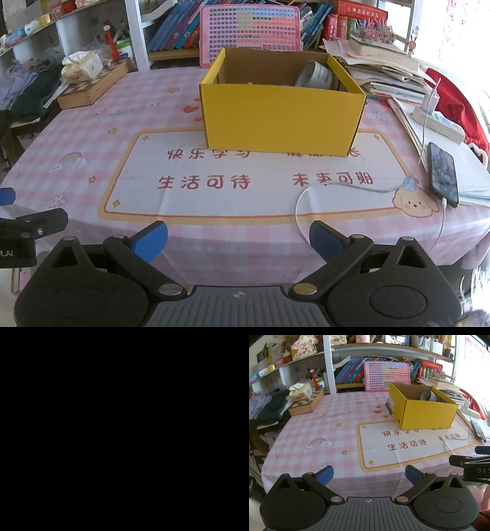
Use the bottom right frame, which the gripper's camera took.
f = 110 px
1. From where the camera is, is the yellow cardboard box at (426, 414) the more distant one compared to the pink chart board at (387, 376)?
no
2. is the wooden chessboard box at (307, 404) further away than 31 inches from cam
no
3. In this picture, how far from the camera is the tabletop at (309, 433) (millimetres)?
396 millimetres
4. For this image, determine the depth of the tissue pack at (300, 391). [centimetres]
49.4 centimetres
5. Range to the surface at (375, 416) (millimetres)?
466 millimetres
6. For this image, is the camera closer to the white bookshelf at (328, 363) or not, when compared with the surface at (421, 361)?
yes
